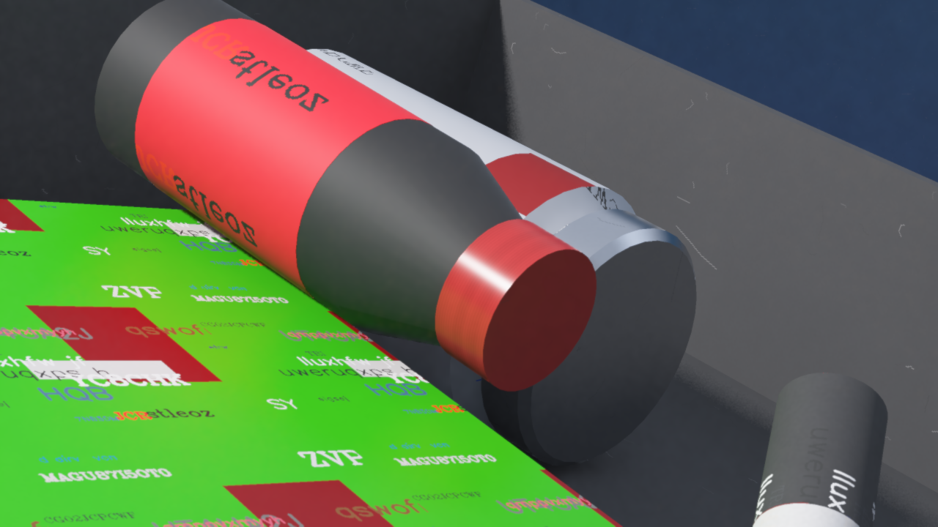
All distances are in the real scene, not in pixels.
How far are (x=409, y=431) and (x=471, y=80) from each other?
0.909ft

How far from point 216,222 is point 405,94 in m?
0.079

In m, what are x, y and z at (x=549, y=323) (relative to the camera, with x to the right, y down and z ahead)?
(0.015, 0.011, 0.379)

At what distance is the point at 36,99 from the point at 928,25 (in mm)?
3631

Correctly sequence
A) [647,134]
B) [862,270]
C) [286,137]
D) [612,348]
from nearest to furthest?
[286,137] → [612,348] → [862,270] → [647,134]

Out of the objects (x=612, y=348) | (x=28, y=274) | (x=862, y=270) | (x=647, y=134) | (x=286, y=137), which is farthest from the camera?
(x=647, y=134)

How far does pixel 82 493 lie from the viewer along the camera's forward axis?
29.0cm

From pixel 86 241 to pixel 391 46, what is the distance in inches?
8.02

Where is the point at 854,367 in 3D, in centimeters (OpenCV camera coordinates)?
(10.1, 2.7, 52.8)

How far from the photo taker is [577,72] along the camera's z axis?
0.587 meters

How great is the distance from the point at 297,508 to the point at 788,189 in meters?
0.265

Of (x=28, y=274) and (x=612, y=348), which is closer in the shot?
(x=28, y=274)

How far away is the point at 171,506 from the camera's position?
0.295m

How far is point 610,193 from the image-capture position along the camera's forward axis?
447 mm

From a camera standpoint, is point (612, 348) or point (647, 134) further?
point (647, 134)

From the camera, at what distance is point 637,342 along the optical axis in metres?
0.444

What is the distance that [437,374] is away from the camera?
1.435 feet

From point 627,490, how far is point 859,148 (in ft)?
0.433

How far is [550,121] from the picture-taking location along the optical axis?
0.594 metres

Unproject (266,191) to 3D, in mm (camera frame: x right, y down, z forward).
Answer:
(-40, -14, 395)

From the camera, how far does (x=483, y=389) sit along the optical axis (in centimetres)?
43.1

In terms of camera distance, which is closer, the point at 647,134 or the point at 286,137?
the point at 286,137

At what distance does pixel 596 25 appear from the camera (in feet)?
14.462
